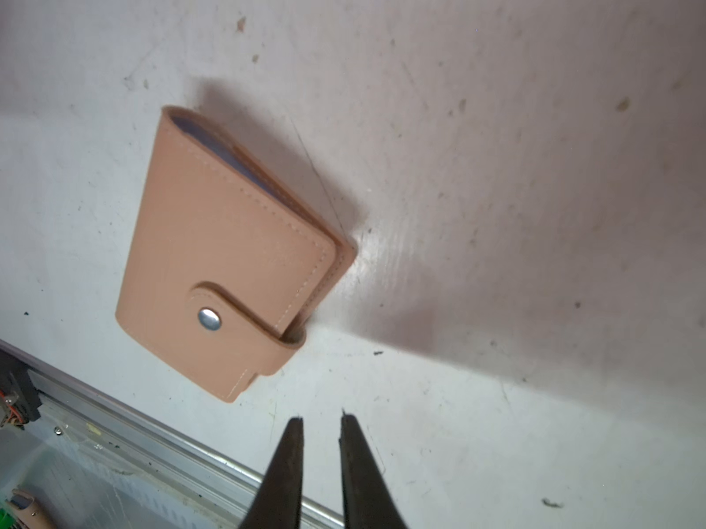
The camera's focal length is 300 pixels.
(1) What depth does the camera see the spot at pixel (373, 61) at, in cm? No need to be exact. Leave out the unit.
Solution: 9
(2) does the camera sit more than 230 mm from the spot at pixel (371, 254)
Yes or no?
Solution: no
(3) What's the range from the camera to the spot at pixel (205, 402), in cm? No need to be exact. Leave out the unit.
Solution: 18
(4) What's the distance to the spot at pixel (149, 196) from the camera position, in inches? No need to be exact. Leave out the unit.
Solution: 4
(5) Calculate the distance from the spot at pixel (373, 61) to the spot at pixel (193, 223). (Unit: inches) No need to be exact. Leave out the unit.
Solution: 3
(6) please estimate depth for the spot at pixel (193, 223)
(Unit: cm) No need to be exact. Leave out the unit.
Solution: 10
